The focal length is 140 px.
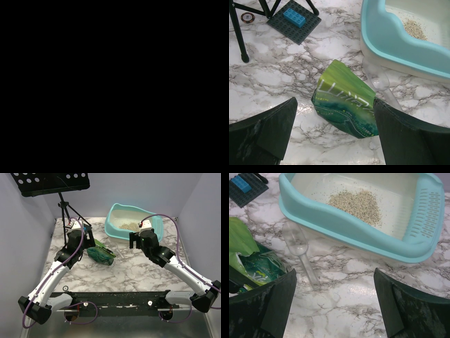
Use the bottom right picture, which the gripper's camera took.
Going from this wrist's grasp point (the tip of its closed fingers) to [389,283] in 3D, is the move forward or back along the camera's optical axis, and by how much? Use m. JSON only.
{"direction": "back", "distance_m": 0.045}

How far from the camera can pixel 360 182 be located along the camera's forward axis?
53.1 centimetres

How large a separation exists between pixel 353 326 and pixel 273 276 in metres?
0.25

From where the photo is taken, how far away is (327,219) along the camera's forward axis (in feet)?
1.08

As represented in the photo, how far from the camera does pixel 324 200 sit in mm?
503

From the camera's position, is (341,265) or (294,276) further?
(341,265)

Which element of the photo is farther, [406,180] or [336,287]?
[406,180]

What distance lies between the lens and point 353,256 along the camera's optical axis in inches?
17.48

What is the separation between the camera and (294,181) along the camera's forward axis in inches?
16.72

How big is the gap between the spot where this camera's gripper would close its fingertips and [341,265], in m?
0.28

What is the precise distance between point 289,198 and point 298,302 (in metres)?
0.28

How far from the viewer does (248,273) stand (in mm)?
275

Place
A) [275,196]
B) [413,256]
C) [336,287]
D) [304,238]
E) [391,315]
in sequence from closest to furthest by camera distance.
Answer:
1. [391,315]
2. [413,256]
3. [336,287]
4. [304,238]
5. [275,196]

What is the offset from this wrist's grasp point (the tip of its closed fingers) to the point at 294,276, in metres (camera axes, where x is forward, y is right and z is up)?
(-0.004, -0.043, -0.002)

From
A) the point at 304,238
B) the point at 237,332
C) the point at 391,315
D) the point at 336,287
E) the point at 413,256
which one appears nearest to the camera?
the point at 237,332

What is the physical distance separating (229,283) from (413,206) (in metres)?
0.49

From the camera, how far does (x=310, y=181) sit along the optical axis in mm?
504

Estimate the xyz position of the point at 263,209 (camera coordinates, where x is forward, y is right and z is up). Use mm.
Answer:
(488, -279, 169)

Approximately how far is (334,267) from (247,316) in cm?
36.1

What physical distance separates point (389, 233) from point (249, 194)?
1.729ft

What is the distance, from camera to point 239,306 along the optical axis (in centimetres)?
6.6

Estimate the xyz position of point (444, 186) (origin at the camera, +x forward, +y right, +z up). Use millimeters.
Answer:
(526, 408, 273)

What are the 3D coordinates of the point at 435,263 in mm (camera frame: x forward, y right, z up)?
(445, 316, -26)

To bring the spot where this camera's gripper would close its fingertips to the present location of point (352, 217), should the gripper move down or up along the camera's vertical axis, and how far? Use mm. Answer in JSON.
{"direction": "up", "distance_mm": 108}

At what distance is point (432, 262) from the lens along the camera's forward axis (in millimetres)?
446

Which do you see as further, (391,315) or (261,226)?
(261,226)

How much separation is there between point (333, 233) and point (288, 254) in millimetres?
178
